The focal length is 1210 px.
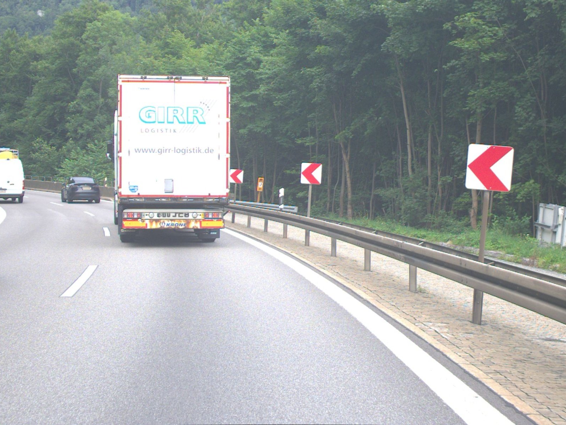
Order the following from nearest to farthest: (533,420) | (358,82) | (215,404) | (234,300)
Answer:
(533,420) → (215,404) → (234,300) → (358,82)

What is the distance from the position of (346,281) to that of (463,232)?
96.5ft

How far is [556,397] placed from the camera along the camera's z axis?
9060 millimetres

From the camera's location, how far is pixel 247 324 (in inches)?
529

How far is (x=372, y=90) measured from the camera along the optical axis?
5984 centimetres

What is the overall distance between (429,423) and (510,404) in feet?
3.26

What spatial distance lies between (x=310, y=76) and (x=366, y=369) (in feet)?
184

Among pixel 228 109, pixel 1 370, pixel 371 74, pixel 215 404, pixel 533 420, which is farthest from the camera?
pixel 371 74

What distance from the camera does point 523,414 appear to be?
26.9 ft

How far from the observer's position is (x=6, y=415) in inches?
318

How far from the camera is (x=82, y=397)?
347 inches

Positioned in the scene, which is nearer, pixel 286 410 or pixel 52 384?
pixel 286 410

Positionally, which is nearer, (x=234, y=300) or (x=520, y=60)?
(x=234, y=300)

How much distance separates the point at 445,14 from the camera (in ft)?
157

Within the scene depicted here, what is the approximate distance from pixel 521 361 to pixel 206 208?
61.9ft

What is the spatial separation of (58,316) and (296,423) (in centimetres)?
665

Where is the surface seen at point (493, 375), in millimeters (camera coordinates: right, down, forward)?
(1713, 1319, 9868)

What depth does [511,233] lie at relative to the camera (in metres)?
39.5

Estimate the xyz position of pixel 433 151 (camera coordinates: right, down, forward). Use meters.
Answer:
(6.83, -2.76, 54.99)

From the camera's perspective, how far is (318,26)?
207ft

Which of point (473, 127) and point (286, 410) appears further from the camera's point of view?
point (473, 127)

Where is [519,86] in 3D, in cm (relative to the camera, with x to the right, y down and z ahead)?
(838, -442, 4301)

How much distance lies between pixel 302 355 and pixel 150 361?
1411 millimetres
